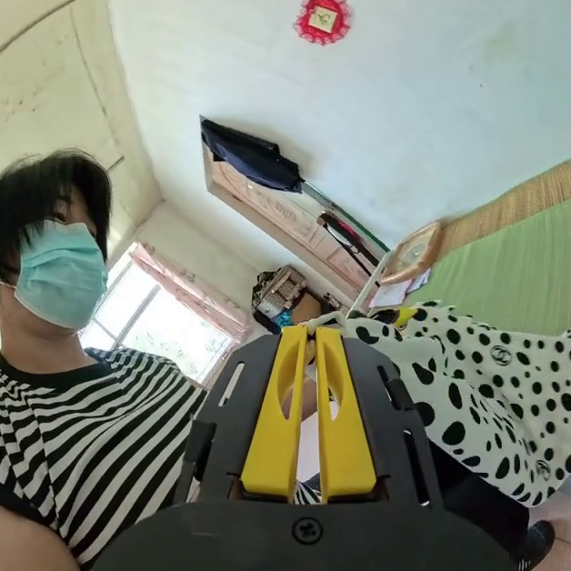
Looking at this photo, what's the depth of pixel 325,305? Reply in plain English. The depth of pixel 325,305 is 293cm.
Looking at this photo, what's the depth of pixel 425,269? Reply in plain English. The depth of pixel 425,269 is 108cm.
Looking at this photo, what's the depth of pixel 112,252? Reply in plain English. The depth of pixel 112,252 is 316cm.
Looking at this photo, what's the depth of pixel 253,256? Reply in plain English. The depth of pixel 253,256 is 333cm.
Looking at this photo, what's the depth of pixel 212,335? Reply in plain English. The depth of pixel 212,335 is 349cm.
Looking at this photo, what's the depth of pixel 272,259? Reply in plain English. The depth of pixel 272,259 is 307cm.
